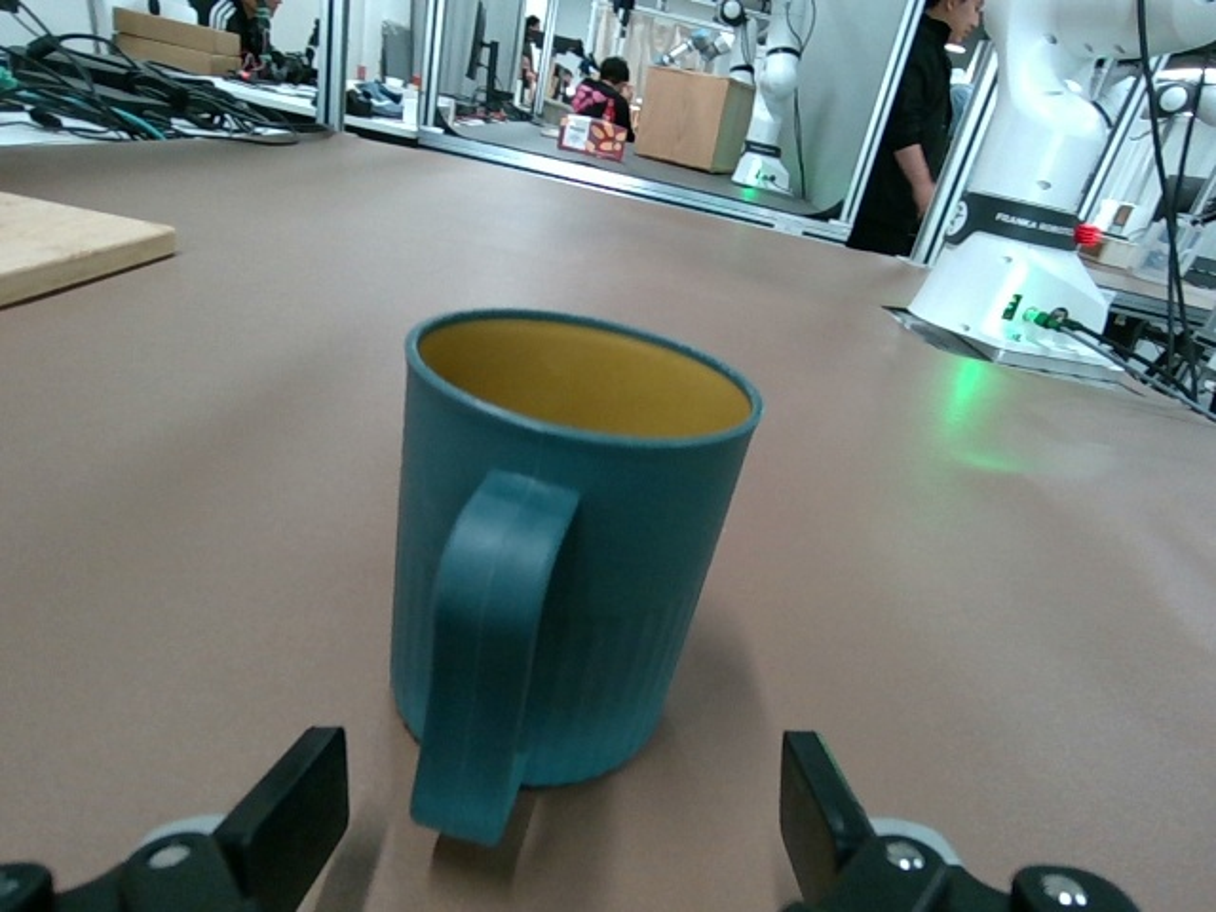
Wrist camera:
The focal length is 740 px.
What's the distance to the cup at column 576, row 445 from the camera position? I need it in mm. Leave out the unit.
130
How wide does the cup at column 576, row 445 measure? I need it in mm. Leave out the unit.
70
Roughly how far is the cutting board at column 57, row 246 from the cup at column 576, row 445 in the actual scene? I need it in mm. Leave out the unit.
436
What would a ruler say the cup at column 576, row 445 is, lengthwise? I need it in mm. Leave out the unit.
115
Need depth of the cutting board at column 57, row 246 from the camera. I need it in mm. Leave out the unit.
414
